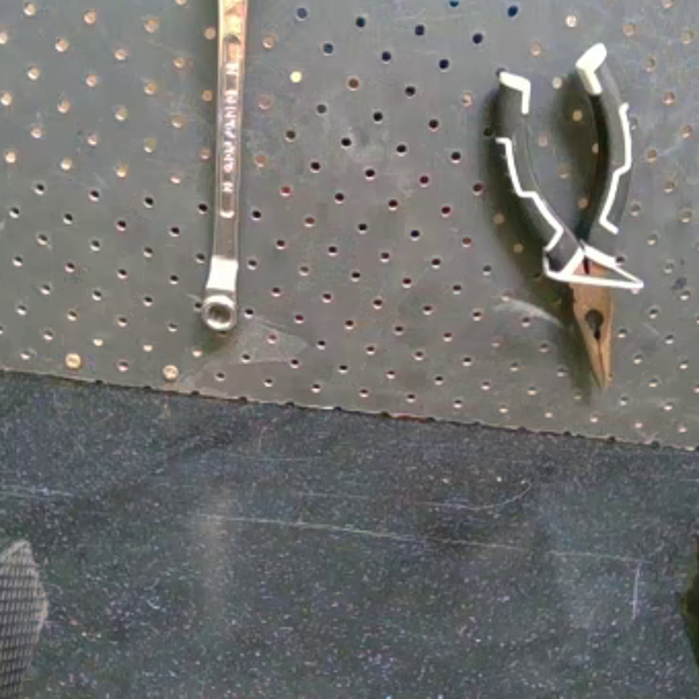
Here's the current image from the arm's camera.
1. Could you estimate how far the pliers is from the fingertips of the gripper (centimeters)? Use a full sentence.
The straight-line distance between the gripper tips and the pliers is 25.1 centimetres.
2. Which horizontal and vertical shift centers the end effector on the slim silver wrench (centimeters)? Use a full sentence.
To line the gripper up with the slim silver wrench, it should move 6.2 centimetres to the left and 6.8 centimetres up.
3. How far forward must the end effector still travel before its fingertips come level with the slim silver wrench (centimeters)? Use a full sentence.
The approach-axis offset between the TCP and the slim silver wrench is 22.7 centimetres.
